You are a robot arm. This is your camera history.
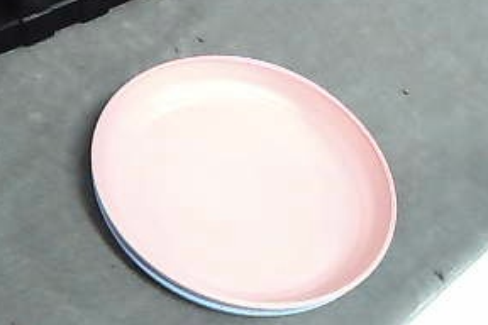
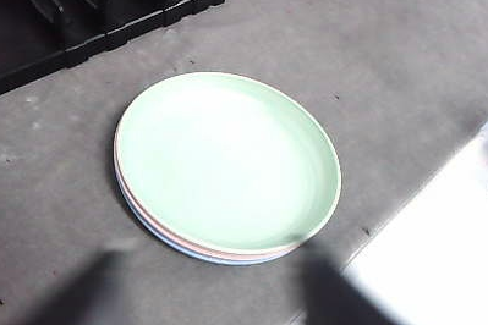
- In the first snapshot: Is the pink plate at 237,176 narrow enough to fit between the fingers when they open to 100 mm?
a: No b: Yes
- a
